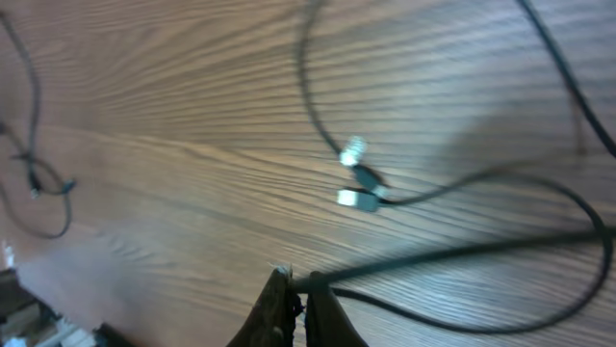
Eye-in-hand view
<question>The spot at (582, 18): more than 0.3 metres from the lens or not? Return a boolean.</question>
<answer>False</answer>
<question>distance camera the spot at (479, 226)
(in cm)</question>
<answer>~21.1 centimetres</answer>
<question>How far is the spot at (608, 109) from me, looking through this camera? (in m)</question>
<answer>~0.165 metres</answer>
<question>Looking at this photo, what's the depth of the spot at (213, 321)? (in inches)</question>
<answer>~15.6 inches</answer>
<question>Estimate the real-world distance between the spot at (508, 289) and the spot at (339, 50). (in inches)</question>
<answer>~8.1 inches</answer>
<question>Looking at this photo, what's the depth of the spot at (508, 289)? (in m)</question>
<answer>~0.211 metres</answer>
